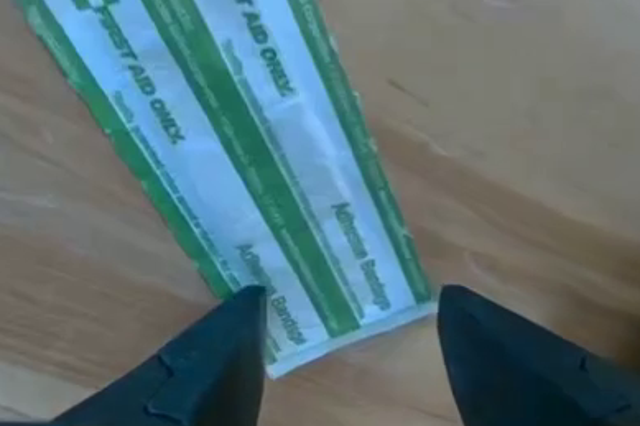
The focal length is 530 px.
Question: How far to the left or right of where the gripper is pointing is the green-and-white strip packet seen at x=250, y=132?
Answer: left 2.1 cm

